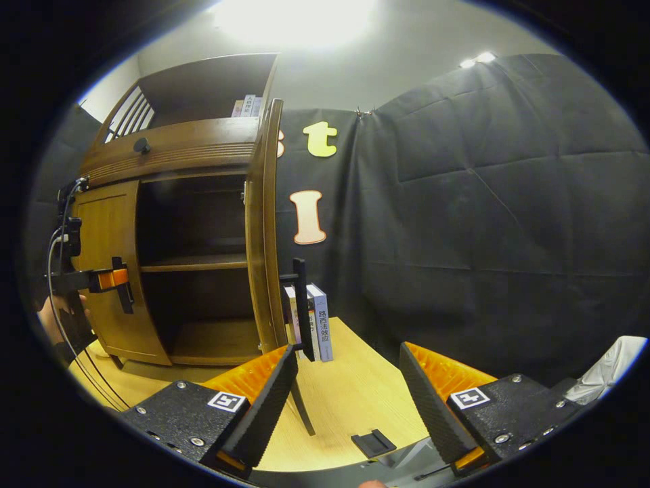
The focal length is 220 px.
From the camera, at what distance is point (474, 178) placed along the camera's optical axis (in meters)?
0.106

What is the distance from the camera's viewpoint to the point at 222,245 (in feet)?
0.499

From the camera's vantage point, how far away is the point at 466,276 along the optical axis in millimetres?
114

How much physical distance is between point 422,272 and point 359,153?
0.144 meters

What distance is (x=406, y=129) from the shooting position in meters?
0.148

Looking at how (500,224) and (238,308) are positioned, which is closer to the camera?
(500,224)

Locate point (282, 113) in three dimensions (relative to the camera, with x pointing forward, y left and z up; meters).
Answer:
(0.210, 0.054, 0.173)

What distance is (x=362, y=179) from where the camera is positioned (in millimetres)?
191

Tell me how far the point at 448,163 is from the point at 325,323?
13.6 centimetres

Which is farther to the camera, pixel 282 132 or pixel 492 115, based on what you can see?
pixel 282 132

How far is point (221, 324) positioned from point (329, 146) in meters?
0.216

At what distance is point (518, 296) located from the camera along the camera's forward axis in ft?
0.277

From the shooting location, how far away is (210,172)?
0.071 meters

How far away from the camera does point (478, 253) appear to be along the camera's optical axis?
0.355 feet

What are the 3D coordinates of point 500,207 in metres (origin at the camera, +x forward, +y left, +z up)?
(0.095, -0.101, 0.026)

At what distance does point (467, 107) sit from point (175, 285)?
0.266m

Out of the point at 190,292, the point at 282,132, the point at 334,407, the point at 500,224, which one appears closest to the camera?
the point at 334,407

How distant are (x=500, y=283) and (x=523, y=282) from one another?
0.051 feet

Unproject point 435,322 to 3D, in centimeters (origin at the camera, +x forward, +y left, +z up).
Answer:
(13.0, -7.7, -6.3)

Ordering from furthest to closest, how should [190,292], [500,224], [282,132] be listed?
[282,132]
[190,292]
[500,224]

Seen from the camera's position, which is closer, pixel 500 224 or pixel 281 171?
pixel 500 224

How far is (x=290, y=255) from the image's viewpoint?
210mm

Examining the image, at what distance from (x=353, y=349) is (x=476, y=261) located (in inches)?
3.86
